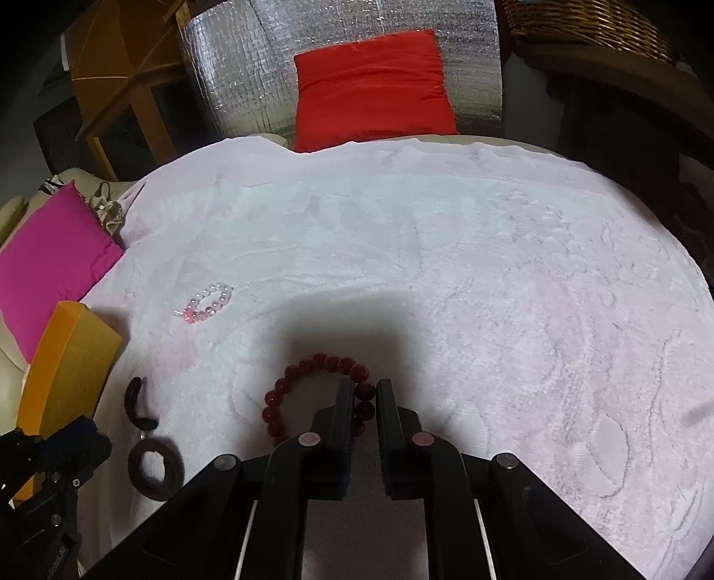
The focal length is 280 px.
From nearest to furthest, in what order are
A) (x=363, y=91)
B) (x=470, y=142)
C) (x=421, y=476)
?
(x=421, y=476) → (x=470, y=142) → (x=363, y=91)

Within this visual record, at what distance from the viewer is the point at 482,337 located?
152 mm

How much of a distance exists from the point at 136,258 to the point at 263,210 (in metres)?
0.288

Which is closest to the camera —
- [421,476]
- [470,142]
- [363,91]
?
[421,476]

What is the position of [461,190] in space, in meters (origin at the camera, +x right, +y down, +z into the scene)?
(0.107, -0.132, 0.258)

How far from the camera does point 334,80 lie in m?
0.521

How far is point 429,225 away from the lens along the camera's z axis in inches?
8.82

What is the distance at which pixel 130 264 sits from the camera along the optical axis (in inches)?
13.69

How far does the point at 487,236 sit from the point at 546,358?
0.115 meters

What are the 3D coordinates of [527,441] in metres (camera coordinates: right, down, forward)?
(0.086, 0.065, 0.112)

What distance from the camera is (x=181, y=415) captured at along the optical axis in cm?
15.1

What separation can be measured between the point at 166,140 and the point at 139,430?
3.099ft

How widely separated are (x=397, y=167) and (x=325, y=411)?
0.319 m

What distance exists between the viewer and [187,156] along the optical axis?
0.497 metres

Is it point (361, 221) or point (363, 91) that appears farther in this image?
point (363, 91)

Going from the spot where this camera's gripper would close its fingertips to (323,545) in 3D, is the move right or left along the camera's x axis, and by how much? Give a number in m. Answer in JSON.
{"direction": "left", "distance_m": 0.019}

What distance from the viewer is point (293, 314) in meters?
0.184

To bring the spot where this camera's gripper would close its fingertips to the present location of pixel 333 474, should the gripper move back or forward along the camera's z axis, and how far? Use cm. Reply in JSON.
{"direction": "back", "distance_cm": 6.0}

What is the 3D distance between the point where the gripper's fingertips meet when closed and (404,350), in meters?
0.039

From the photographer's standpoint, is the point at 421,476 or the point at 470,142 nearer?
the point at 421,476

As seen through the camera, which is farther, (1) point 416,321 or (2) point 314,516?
(1) point 416,321

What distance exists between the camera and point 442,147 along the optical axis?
1.179 ft

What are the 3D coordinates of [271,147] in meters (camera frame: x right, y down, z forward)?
(-0.189, -0.349, 0.477)

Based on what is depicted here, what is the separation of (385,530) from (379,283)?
15.2 cm

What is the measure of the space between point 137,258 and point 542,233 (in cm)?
58.6

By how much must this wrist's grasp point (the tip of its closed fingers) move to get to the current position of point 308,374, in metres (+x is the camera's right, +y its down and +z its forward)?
(-0.032, -0.002, 0.026)

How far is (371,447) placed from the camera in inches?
4.91
